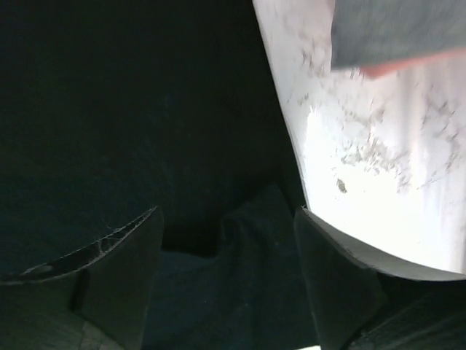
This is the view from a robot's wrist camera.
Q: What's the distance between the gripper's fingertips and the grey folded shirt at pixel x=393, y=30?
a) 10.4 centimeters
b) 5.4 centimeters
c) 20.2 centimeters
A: a)
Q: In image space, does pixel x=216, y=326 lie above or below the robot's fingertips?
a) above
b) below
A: b)
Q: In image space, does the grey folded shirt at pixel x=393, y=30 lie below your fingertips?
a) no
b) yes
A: a)
